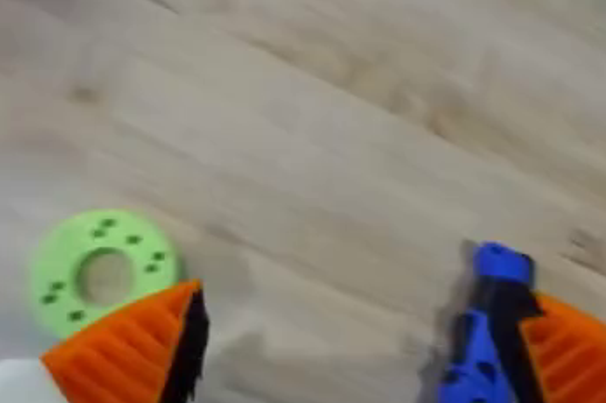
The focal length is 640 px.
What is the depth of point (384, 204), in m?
0.463
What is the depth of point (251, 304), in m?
0.434
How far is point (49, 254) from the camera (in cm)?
39.5
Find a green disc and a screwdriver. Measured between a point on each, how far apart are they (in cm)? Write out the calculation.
Green disc: at (97, 232), depth: about 40.3 cm
Screwdriver: at (475, 389), depth: about 41.6 cm
Difference across the image: about 26.1 cm
Depth difference = 41.6 - 40.3 = 1.3 cm
Straight-line distance = sqrt(difference across the image^2 + depth difference^2) = sqrt(26.1^2 + 1.3^2) = 26.1 cm
